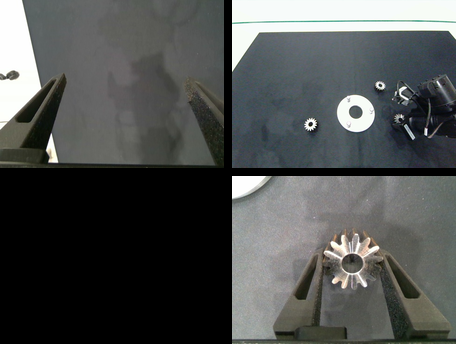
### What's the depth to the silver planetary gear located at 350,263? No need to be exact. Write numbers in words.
Five inches

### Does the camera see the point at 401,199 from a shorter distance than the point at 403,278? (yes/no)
No

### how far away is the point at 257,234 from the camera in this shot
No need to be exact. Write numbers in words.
Five inches

